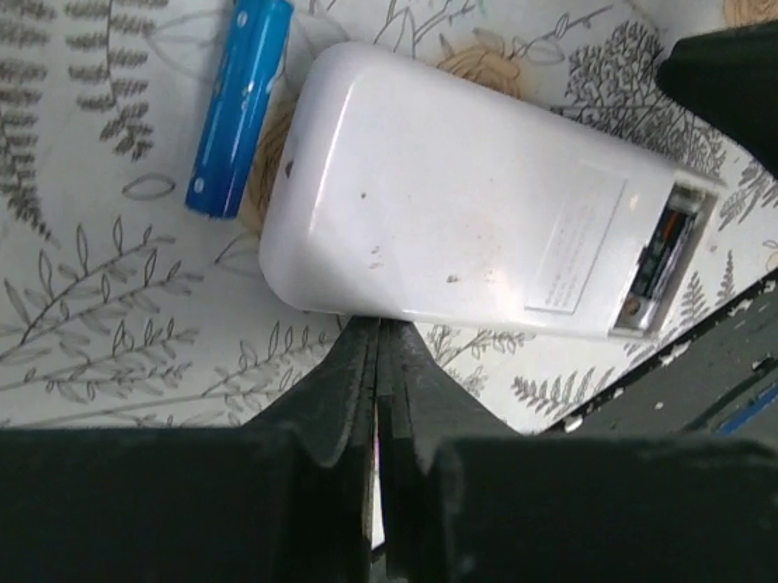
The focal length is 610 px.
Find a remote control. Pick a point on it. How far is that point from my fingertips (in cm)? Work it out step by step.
Where the fingertips would meet: pixel (385, 328), depth ≈ 14.9 cm
Remote control: pixel (458, 204), depth ≈ 12.7 cm
Ahead = object depth − fingertip depth = 12.7 − 14.9 = -2.2 cm
Right of the fingertips ≈ 1.6 cm
Down from the fingertips ≈ -2.9 cm
Distance = √(ahead² + right² + down²) = √((-2.2)² + 1.6² + (-2.9)²) = 4.0 cm
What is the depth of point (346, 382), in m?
0.10
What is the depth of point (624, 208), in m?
0.15
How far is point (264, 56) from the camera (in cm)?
10.8
